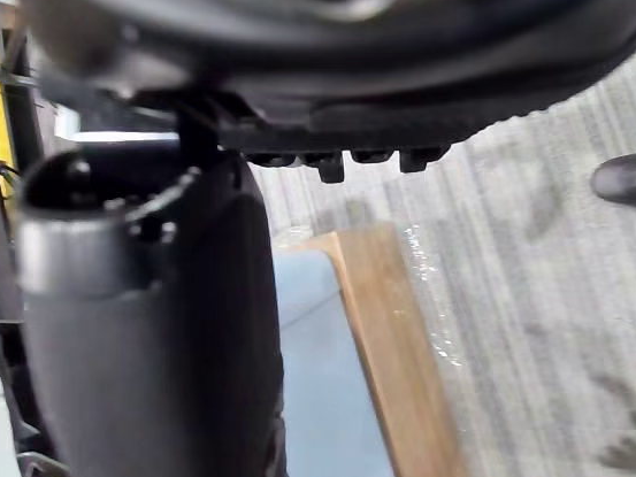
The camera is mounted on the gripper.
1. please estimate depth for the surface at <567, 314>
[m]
0.584
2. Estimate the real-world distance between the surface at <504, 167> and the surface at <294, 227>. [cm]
52.8
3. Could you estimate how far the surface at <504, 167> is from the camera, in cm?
60.3
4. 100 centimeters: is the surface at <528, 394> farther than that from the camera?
no
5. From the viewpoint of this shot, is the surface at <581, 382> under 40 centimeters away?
no
